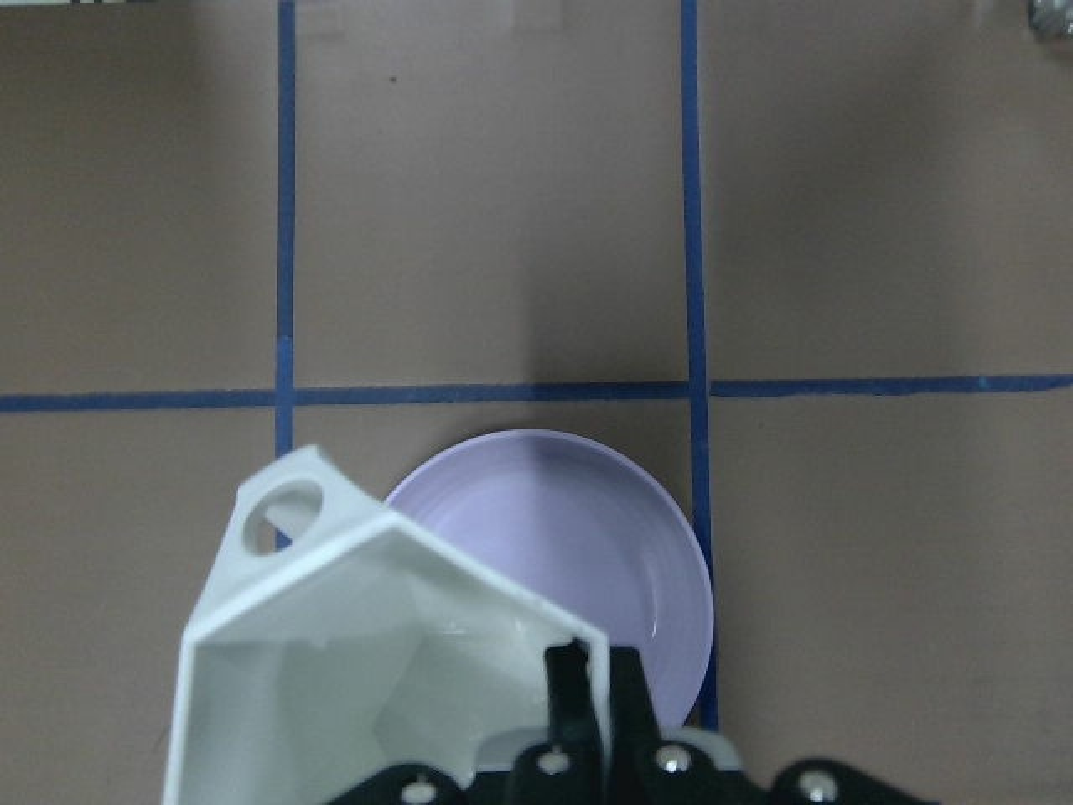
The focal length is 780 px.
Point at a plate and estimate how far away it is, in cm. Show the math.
Location: (549, 507)
Edge pixels: (461, 443), (711, 643)
Apparent span = √((711 - 461)² + (643 - 443)²) = 320 px
Real span ≈ 17.4 cm
Distance = focal length × real span / apparent span = 780 × 17.4 / 320 = 42.4 cm
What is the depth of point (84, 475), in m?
0.44
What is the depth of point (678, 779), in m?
0.11
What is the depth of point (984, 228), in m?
0.46
